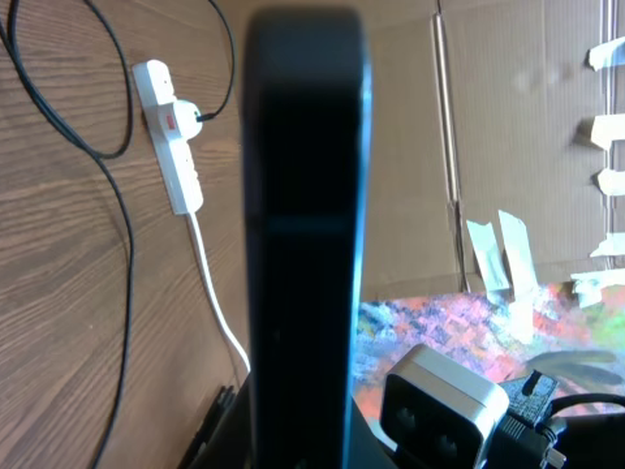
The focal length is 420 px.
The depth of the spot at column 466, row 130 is 888mm.
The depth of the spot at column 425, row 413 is 172mm.
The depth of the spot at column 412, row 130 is 903mm.
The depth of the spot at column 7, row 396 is 307mm.
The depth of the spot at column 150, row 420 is 474mm.
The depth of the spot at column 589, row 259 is 933mm.
